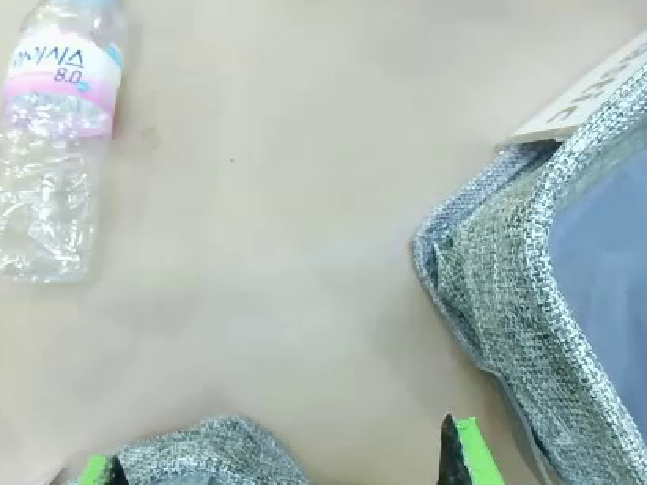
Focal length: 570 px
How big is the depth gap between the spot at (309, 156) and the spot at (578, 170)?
13 cm
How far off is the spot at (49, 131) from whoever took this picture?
23 cm
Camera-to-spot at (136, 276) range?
26 cm
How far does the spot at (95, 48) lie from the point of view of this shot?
24 cm
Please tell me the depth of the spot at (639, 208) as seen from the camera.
25 cm
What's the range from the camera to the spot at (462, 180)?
26 cm
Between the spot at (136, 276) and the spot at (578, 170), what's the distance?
20 cm
